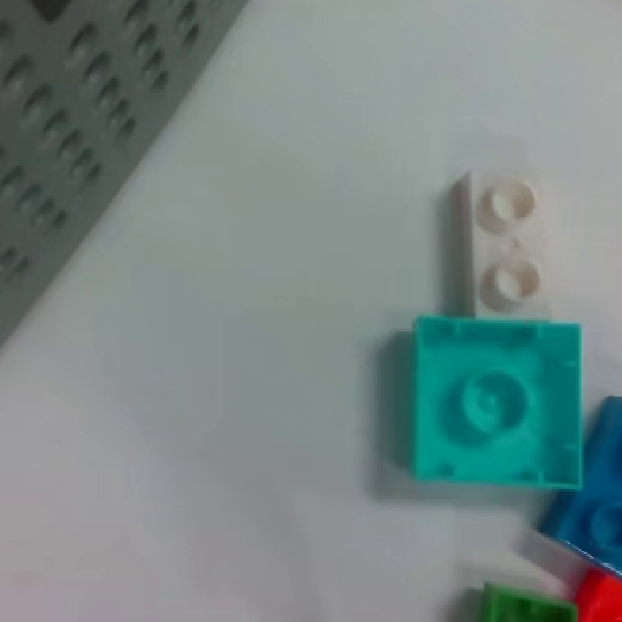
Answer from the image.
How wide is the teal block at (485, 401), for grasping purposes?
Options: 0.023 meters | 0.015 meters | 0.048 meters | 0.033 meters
0.033 meters
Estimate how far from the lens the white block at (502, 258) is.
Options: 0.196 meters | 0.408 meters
0.196 meters
